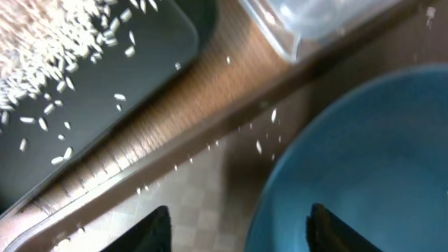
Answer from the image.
How far are you from the blue dish seen at x=385, y=154? Measure from the fingertips.
(A) 116 millimeters
(B) 401 millimeters
(C) 216 millimeters
(D) 63 millimeters
A
